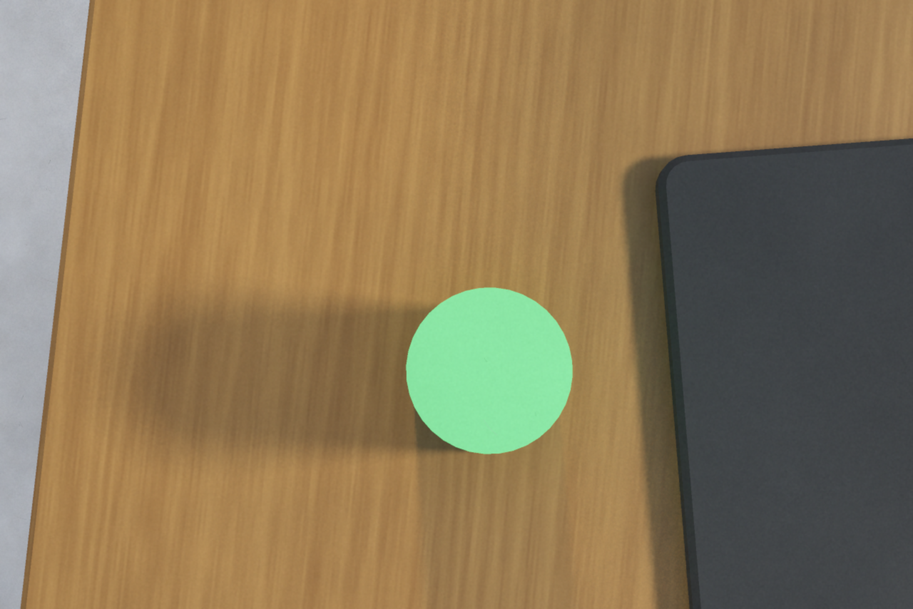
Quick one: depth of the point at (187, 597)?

~0.541 meters

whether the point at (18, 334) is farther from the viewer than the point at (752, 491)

Yes

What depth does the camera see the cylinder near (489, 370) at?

~0.471 meters

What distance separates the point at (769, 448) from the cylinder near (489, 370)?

~0.102 meters

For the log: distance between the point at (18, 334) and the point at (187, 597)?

~0.732 meters

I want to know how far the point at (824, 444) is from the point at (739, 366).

~0.032 meters

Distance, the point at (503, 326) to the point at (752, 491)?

~0.102 meters

